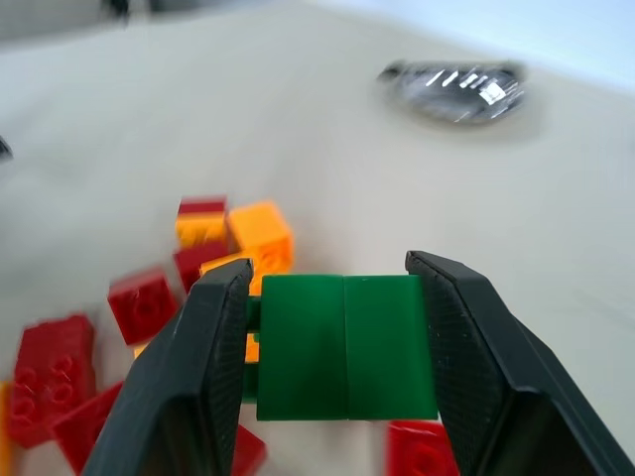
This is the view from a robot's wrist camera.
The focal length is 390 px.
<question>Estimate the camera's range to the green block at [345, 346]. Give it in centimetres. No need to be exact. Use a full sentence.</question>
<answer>Measured from the camera, the green block at [345, 346] is 9 centimetres away.</answer>
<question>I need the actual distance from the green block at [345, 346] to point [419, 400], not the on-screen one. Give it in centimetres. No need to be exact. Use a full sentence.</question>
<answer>The green block at [345, 346] and point [419, 400] sit about 2 centimetres from each other.</answer>
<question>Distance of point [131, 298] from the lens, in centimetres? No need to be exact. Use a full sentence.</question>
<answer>The z-distance from the camera to point [131, 298] is 20 centimetres.</answer>
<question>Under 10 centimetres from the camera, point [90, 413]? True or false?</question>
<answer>False</answer>
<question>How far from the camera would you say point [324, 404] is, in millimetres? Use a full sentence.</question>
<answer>Along the camera's viewing axis, point [324, 404] is 82 millimetres out.</answer>
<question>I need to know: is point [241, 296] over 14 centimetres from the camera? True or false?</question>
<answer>False</answer>
